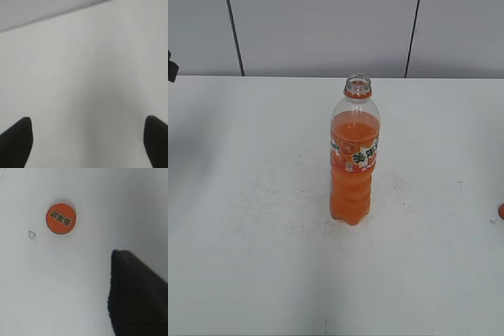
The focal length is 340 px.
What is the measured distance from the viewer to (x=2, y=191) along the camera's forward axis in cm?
32.7

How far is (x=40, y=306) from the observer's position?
325 mm

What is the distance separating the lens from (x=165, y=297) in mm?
93

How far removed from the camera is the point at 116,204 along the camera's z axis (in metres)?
0.325

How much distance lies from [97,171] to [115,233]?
6.2cm

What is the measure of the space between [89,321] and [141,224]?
101mm

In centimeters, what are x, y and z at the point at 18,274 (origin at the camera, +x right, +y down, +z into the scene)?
(-6.3, 2.2, 32.6)

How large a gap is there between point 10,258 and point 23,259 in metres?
0.013

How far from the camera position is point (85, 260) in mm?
325

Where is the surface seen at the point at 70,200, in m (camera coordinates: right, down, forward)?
(-0.013, -0.050, 0.326)

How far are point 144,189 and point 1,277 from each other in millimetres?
160

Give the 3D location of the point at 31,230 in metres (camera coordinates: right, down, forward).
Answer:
(-0.051, -0.020, 0.326)

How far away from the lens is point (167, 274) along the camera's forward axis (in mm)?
324

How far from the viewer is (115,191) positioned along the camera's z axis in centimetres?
32.6

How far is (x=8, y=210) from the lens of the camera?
32.7 centimetres

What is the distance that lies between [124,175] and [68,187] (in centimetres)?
5.5

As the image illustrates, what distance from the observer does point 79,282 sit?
325 millimetres
